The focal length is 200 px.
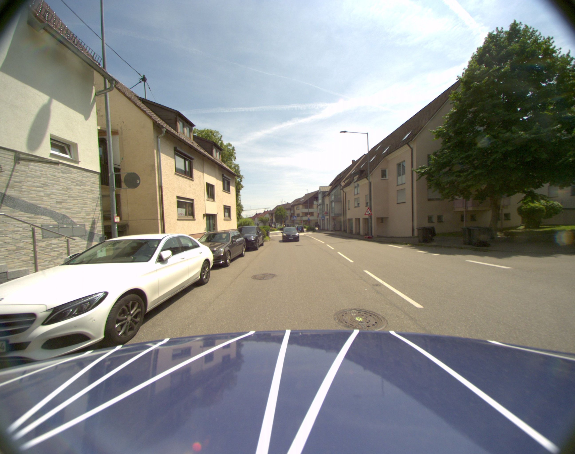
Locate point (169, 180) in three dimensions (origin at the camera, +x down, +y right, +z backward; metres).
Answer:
(-2.70, -6.64, -11.26)

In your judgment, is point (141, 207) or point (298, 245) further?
point (298, 245)

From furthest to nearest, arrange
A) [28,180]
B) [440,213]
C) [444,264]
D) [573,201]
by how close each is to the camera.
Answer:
[573,201], [440,213], [444,264], [28,180]

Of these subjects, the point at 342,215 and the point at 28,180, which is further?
the point at 342,215

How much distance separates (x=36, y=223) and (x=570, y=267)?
16.1 meters

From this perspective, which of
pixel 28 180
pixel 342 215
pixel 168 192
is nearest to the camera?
pixel 28 180

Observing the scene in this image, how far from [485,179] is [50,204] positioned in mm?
19324

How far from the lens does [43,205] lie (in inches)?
214

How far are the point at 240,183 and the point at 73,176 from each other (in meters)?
26.6

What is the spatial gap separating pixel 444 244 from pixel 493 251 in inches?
107

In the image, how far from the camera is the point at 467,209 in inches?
656

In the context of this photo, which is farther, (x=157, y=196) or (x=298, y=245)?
(x=298, y=245)

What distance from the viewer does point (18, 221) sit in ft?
16.2

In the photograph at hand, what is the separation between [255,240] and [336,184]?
109ft

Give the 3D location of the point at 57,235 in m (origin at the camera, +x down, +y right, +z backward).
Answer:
(0.18, -6.59, -5.76)

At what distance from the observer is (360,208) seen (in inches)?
1025

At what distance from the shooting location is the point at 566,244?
10.1m

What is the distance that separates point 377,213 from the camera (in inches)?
885

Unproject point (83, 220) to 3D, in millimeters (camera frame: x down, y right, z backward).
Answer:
(-284, -6614, -6527)

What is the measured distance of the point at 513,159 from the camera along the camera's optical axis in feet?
35.9

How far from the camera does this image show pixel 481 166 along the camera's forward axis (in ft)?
45.5

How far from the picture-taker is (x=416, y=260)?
351 inches

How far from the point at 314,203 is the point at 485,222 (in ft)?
189
